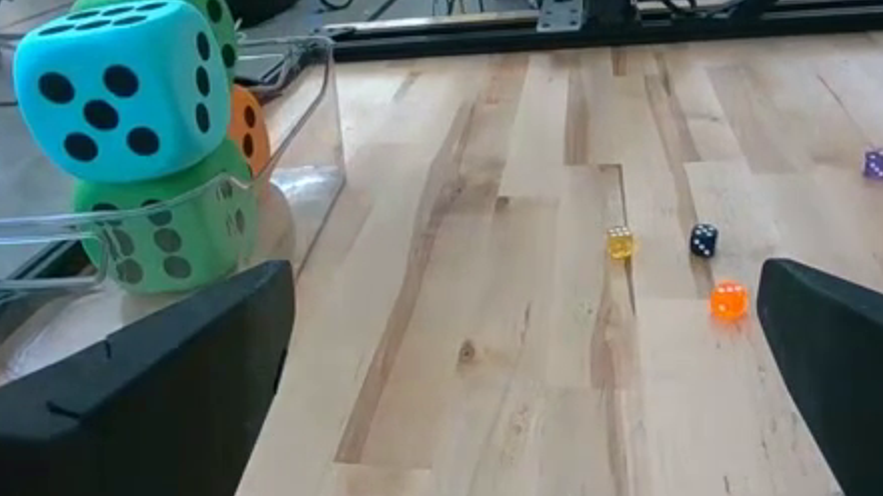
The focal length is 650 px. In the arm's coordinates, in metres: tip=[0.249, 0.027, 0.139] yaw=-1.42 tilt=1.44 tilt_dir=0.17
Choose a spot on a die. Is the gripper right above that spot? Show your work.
Die: at (121, 87)
Going straight down, the gripper lands: below the image
Offset right in the image ≈ -0.184 m
Offset up in the image ≈ 0.204 m
Image right, in the arm's axes = (cos(yaw), sin(yaw)) = (cos(-1.42), sin(-1.42)) = (0.150, -0.989)
Image up, in the arm's axes = (-sin(yaw), cos(yaw)) = (0.989, 0.150)
Move = offset right · image right + offset up · image up = -0.184 · (0.150, -0.989) + 0.204 · (0.989, 0.150) = (0.174, 0.213) m
New position = tip + move = (0.249, 0.027) + (0.174, 0.213) = (0.423, 0.240) m
Length of the move = √(0.174² + 0.213²) = 0.275 m
Lined up (within 0.02 m)? 0.275 ≥ 0.02, so no
